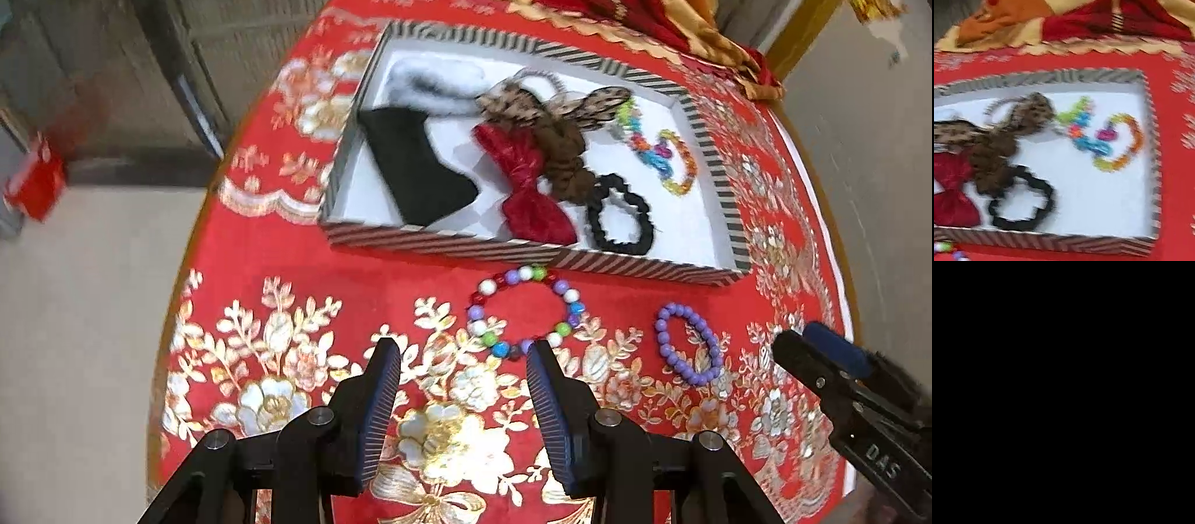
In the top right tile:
From the viewpoint of this photo, the surface at [1101, 206] is 0.251 meters away.
The camera is separated from the surface at [1191, 180] by 0.266 meters.
Checking the surface at [1097, 131] against the surface at [994, 17], the farther from the camera turns out to be the surface at [994, 17].
Measured from the camera, the surface at [1028, 199] is 0.268 meters away.
Measured point to point, the surface at [986, 63] and the surface at [994, 17] are 0.147 meters apart.
